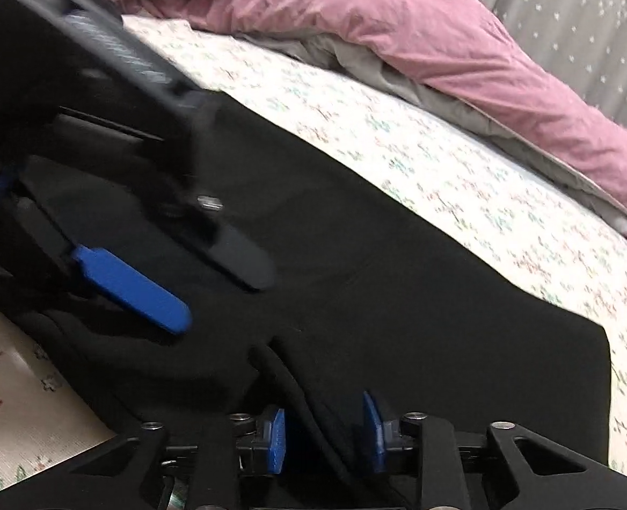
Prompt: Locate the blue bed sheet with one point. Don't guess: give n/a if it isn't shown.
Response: n/a

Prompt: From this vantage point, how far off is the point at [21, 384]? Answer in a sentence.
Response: I'd estimate 12.3 cm.

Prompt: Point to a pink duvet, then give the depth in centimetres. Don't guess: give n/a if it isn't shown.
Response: [436, 39], 65.2 cm

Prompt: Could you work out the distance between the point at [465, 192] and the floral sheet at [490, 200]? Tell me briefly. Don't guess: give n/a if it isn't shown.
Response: ~3.8 cm

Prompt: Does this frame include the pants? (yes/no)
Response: yes

